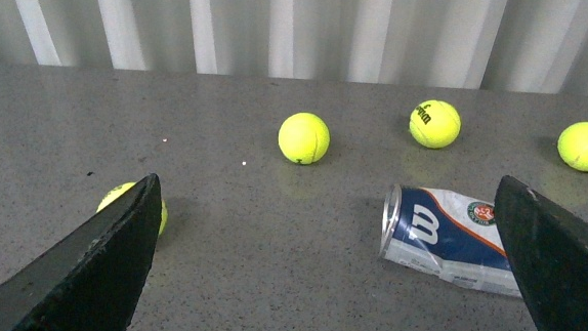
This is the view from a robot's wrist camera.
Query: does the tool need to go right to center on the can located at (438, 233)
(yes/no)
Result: Yes
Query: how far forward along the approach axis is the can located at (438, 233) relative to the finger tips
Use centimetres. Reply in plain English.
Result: Estimated 19.4 cm.
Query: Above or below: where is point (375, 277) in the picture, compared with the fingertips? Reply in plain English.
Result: Point (375, 277) appears below the fingertips in the picture.
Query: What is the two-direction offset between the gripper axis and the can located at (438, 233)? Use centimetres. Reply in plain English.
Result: Shift 13.4 cm to the right and 22.5 cm down.
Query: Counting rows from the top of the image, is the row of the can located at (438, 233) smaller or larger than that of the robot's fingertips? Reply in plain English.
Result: The row number is larger for the can located at (438, 233).
